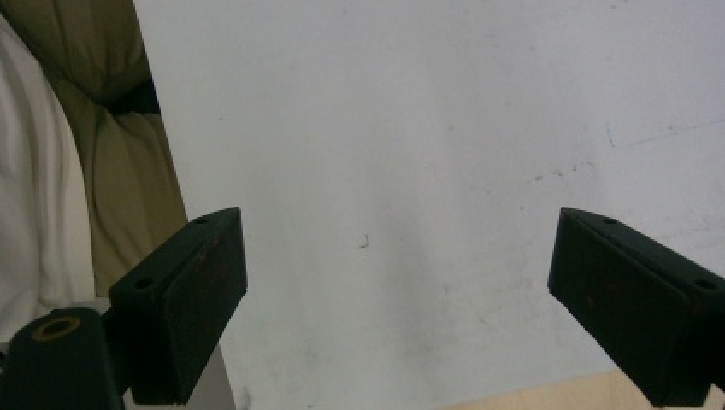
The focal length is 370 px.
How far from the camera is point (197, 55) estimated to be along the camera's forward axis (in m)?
0.224

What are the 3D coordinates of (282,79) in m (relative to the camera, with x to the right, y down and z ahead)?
(-0.047, -0.074, 0.221)

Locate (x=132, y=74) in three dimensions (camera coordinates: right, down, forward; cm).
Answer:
(-25.6, -14.6, 41.2)

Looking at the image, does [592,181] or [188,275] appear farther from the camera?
[592,181]

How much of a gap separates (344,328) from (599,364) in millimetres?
145

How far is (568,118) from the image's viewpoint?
0.210 meters

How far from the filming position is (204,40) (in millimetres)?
224

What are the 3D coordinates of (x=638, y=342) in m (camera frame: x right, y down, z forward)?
(0.053, 0.027, 0.071)

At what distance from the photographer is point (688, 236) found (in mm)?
205

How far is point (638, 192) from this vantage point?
207 mm

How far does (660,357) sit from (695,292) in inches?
0.56

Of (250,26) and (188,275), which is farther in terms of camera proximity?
(250,26)

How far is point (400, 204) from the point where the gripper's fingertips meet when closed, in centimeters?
10.5

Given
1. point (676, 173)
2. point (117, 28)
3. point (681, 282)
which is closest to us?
point (681, 282)

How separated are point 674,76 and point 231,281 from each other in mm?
254

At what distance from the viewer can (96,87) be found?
0.394 meters

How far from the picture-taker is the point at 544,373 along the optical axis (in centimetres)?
21.0

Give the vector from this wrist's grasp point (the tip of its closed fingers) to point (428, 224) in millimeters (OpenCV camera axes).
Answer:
(30, 5, 103)

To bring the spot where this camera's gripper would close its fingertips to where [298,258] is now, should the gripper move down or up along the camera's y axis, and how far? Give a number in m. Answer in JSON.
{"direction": "down", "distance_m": 0.026}

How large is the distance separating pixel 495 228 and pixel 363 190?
7.9cm

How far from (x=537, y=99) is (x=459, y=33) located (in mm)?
59

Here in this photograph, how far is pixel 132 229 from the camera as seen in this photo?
334 millimetres

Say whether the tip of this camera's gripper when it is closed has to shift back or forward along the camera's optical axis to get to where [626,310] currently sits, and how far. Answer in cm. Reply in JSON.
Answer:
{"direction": "back", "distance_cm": 3.9}

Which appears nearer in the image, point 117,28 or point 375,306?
point 375,306

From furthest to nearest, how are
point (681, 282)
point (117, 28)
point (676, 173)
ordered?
1. point (117, 28)
2. point (676, 173)
3. point (681, 282)

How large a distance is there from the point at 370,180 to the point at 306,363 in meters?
0.114

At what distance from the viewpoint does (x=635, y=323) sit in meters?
0.071
